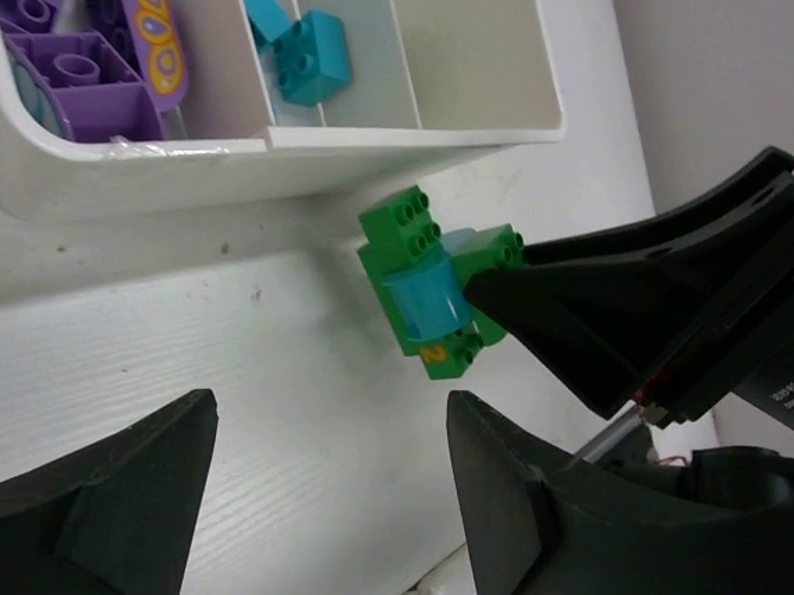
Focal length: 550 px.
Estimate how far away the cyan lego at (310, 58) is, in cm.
27.9
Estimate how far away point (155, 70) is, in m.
0.20
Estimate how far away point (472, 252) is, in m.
0.24
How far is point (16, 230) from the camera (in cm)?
20.0
